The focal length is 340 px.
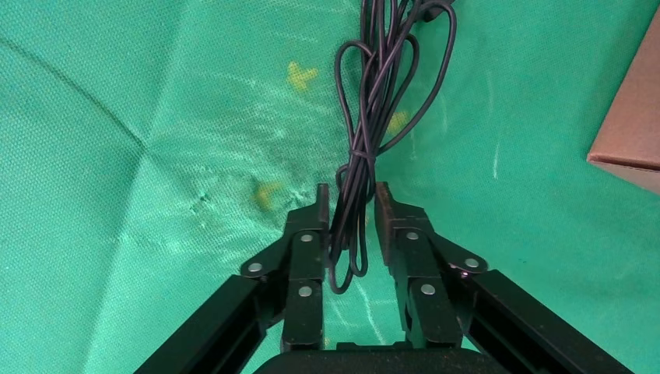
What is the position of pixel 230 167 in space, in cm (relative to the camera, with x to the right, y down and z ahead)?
(-4.8, -1.1, 16.2)

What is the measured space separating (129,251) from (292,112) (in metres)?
0.10

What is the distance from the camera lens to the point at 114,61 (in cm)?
14.4

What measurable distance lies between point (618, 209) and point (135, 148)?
29.3cm

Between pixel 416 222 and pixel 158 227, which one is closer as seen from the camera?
pixel 416 222

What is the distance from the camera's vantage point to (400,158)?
180mm

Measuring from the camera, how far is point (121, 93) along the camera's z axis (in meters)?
0.15

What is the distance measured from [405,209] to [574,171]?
0.15 m

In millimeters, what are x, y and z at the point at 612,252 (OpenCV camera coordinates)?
(197, 43, 236)

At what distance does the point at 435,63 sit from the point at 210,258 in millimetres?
150

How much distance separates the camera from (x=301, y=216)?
0.12 m

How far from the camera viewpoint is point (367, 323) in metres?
0.20

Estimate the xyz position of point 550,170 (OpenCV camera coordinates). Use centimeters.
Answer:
(13.3, -1.2, 20.5)

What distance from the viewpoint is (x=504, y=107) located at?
186mm

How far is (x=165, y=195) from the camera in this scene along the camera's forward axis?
0.16 meters

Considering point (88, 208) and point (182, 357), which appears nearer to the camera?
point (182, 357)

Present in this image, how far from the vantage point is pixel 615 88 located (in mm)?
201

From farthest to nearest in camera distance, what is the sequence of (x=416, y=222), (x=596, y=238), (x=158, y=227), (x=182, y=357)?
(x=596, y=238) > (x=158, y=227) > (x=416, y=222) > (x=182, y=357)

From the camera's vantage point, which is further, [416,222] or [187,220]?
[187,220]

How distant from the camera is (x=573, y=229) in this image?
22.1cm

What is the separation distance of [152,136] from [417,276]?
0.13 metres

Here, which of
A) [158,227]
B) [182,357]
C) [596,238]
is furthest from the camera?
[596,238]
